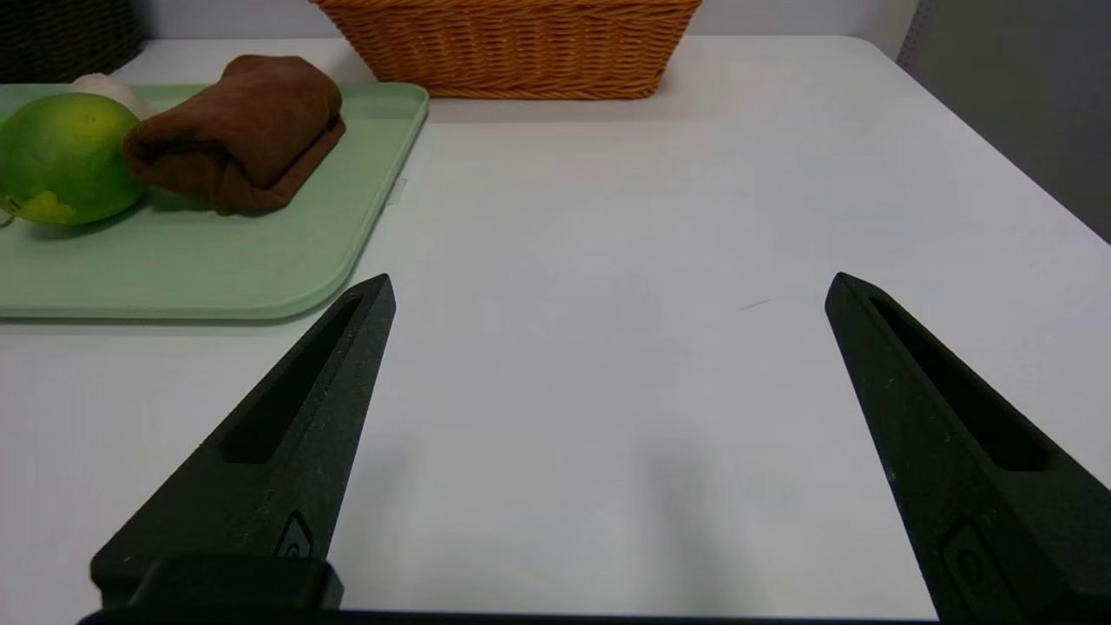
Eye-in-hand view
Q1. Quick check: width of the brown cloth (cm)? Number only.
A1. 7.7

Q2. Give me a length estimate for the brown cloth. (in cm) Number only.
A2. 12.4

Q3. If I'm looking through this camera, how far away is the orange basket (cm)? Number only.
A3. 41.4

Q4. Report the point-to-point distance between the brown cloth seen at 233,148 and the tray seen at 175,261. (in cm) Number only.
A4. 6.6

